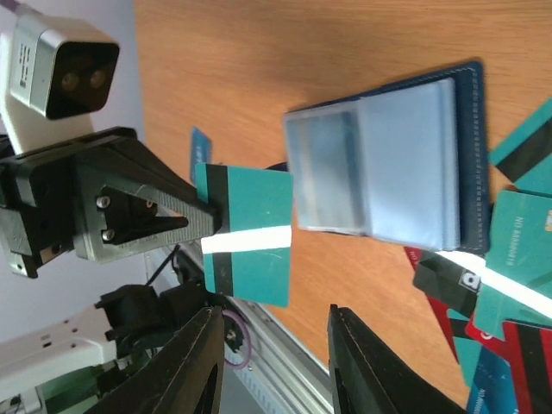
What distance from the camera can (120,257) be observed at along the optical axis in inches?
7.81

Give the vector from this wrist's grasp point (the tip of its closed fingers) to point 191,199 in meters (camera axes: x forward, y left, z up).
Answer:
(0.090, 0.046, 0.037)

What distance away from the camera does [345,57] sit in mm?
236

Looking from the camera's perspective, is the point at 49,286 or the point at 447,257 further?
the point at 49,286

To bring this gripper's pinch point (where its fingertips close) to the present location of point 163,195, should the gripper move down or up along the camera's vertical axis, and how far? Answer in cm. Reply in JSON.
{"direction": "up", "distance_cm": 3.9}

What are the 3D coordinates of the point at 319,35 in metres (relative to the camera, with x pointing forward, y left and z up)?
(0.249, -0.034, 0.125)

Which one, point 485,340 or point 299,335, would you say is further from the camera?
point 299,335

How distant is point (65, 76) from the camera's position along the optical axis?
157 millimetres

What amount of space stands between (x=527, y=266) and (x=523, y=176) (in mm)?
46

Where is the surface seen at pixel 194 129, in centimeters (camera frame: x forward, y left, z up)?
(44.9, 10.5, 9.9)

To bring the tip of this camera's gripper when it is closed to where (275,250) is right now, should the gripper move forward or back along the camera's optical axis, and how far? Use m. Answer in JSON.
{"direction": "forward", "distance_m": 0.090}

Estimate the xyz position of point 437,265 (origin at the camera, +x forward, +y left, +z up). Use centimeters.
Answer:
(21.3, -10.4, -3.8)

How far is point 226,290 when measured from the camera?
8.16 inches

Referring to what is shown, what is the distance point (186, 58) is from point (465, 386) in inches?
17.02

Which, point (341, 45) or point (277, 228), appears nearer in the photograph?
point (277, 228)

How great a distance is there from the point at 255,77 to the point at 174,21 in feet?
0.62

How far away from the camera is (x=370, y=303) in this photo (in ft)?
0.89

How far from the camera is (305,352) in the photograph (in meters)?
0.36

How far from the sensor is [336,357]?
0.284 feet

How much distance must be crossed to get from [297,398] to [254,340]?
0.290 feet

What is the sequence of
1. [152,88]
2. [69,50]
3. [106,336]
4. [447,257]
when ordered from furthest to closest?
[152,88] > [106,336] > [447,257] > [69,50]

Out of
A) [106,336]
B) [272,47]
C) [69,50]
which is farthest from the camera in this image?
[106,336]

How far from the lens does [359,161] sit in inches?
9.20

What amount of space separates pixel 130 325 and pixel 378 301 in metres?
0.32

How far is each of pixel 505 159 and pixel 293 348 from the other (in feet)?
0.97

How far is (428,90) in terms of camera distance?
7.24 inches

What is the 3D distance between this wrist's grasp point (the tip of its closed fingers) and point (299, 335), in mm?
287
